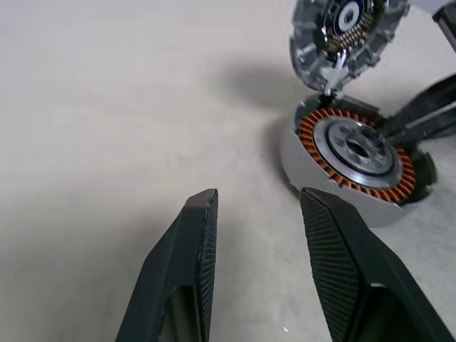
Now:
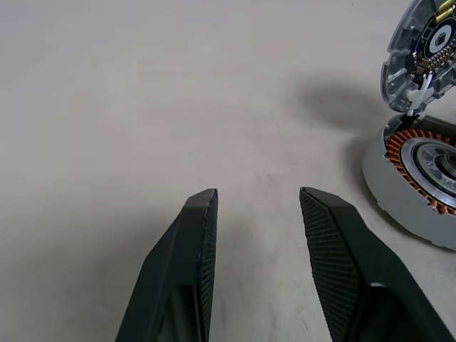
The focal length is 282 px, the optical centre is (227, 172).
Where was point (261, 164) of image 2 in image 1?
[174, 145]
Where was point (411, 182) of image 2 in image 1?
[320, 159]
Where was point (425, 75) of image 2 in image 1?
[339, 53]
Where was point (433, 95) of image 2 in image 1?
[349, 75]
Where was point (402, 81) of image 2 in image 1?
[313, 58]
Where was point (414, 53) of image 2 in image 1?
[323, 29]
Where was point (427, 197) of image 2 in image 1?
[334, 173]
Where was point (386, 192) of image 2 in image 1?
[296, 169]
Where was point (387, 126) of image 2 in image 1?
[303, 104]
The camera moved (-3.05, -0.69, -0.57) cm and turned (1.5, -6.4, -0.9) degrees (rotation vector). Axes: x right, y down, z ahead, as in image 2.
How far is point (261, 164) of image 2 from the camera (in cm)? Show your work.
In image 1: (174, 145)
Lens distortion: small
With the camera's turn undone = (174, 145) rotated by (-1.5, 6.4, 0.9) degrees = (207, 152)
Disparity in x = 207 - 261 = -54 px
Pixels from centre = 207 - 227 = -20 px
Depth = (focal length * move right - pixels from centre * move ahead) / disparity = (282 * (-3.05) - (-20) * (-0.57)) / (-54) = (-860.1 - 11.4) / (-54) = -871.5 / (-54) = 16.1 cm
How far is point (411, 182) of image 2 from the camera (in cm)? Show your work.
In image 1: (320, 159)
Lens distortion: small
With the camera's turn undone = (320, 159) rotated by (-1.5, 6.4, 0.9) degrees = (356, 168)
Disparity in x = 356 - 411 = -55 px
Pixels from centre = 356 - 227 = 129 px
Depth = (focal length * move right - pixels from centre * move ahead) / disparity = (282 * (-3.05) - 129 * (-0.57)) / (-55) = (-860.1 - (-73.53)) / (-55) = -786.57 / (-55) = 14.3 cm
